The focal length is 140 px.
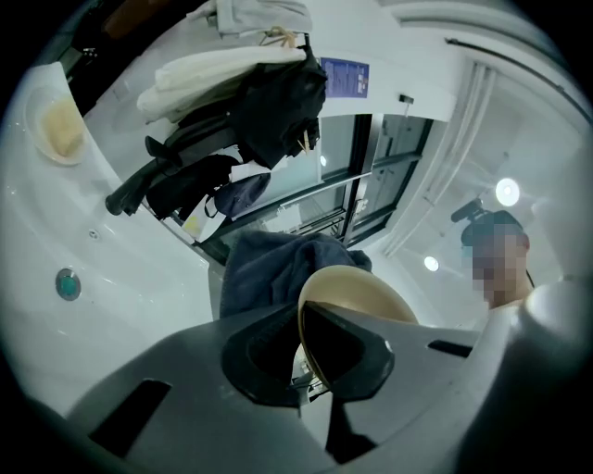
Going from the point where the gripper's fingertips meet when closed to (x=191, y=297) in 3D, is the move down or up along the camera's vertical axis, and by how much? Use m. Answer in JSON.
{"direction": "down", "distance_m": 0.123}

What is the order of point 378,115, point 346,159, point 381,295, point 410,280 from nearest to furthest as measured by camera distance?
point 381,295 < point 378,115 < point 346,159 < point 410,280

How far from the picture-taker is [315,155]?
1506 millimetres

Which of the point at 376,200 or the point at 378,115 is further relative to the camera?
the point at 376,200

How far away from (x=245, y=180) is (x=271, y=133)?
29.6 centimetres

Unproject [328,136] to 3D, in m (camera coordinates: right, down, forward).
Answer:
(0.328, -1.143, 1.418)

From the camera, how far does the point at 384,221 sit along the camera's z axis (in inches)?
166.09

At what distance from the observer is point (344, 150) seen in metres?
1.68

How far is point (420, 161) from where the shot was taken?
94.00 inches

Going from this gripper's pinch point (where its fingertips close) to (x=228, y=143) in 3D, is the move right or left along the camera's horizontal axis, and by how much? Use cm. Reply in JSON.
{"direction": "left", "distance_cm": 32.1}

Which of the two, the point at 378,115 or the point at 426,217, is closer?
the point at 378,115

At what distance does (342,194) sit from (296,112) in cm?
189.3

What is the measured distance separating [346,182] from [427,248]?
3.45 meters

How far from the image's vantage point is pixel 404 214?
11.266 feet

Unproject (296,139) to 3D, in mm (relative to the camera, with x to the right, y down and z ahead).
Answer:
(-17, -489, 637)

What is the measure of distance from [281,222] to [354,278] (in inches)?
77.18

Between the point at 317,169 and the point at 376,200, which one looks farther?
the point at 376,200

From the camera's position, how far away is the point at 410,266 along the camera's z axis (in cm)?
398.3

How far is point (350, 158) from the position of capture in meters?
1.84

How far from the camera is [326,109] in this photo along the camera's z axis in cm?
83.8

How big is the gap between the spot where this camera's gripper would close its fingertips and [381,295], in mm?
86

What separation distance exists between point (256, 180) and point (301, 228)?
1672 mm

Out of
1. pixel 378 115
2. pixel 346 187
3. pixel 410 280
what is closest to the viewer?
pixel 378 115

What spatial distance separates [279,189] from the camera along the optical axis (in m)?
1.65

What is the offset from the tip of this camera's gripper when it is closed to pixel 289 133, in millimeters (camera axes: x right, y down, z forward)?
(-59, -532, 469)

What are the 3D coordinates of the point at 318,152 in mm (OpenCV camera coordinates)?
(212, -966, 1497)

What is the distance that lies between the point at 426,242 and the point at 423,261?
67.0 centimetres
